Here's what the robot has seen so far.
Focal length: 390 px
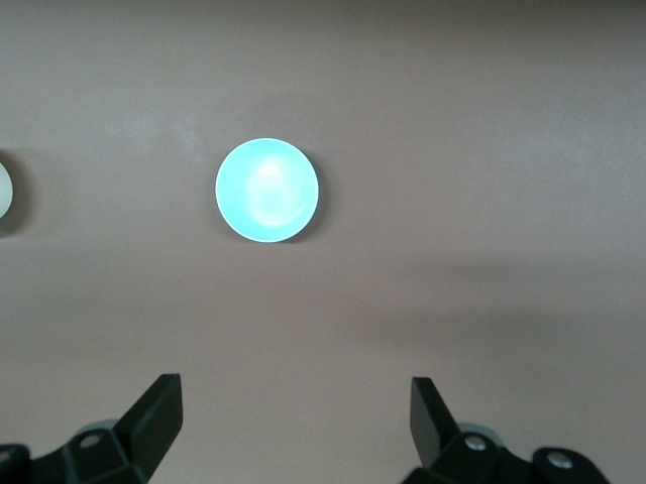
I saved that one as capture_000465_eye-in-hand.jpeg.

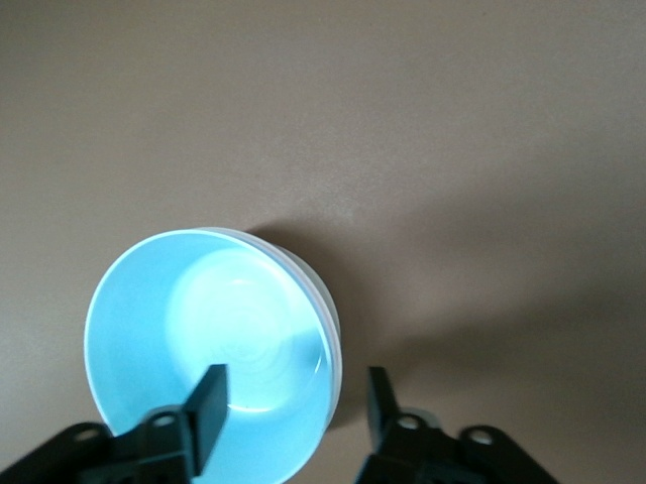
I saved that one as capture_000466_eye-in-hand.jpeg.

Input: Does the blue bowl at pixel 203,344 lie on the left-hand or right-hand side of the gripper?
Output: Left
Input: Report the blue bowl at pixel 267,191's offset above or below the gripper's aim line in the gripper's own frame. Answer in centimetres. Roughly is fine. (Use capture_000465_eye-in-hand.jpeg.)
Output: 9 centimeters up
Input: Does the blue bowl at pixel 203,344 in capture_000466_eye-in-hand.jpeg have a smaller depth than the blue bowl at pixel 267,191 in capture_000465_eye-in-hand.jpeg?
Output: Yep
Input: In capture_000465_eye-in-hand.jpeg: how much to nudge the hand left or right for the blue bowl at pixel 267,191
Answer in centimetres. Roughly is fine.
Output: 6 centimeters to the left
